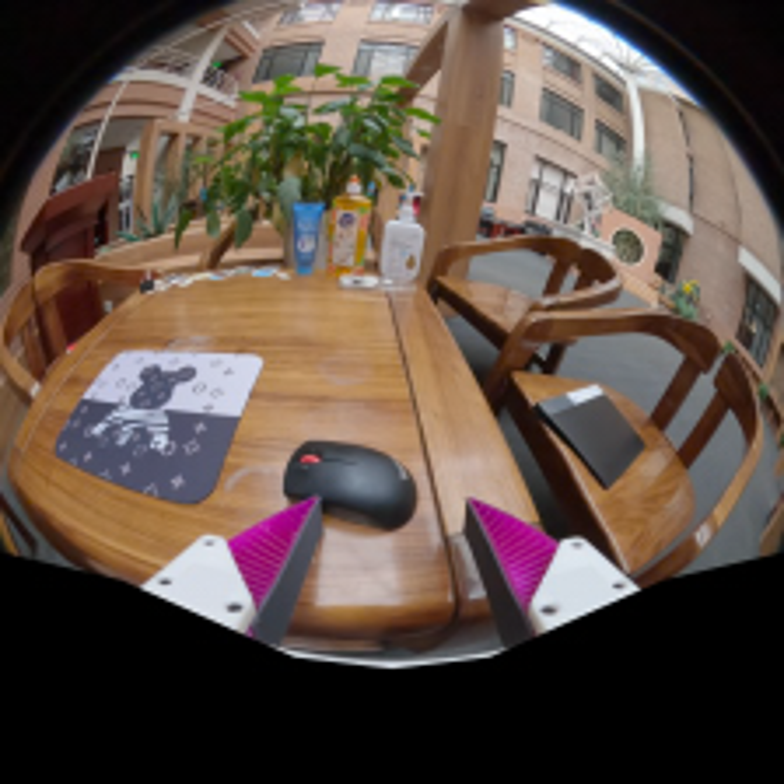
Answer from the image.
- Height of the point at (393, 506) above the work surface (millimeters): 17
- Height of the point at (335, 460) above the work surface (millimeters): 27
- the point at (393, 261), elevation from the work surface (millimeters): 38
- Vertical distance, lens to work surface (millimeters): 197
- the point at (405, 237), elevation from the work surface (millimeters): 95
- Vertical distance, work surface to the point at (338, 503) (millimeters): 17
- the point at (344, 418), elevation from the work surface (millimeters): 0
